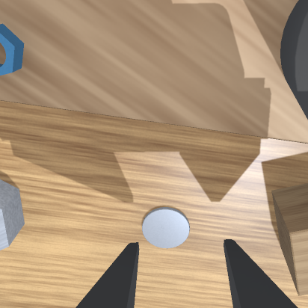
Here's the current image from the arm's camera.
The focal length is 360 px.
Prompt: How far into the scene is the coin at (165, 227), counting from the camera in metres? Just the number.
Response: 0.164

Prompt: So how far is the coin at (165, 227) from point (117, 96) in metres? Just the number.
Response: 0.062

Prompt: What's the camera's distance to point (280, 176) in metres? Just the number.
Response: 0.151

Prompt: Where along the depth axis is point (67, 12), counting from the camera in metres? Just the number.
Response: 0.133

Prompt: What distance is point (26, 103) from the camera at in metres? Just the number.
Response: 0.148

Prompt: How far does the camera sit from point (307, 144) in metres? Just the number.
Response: 0.144

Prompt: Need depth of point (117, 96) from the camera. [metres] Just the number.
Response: 0.144

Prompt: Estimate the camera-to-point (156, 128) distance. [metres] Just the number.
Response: 0.147

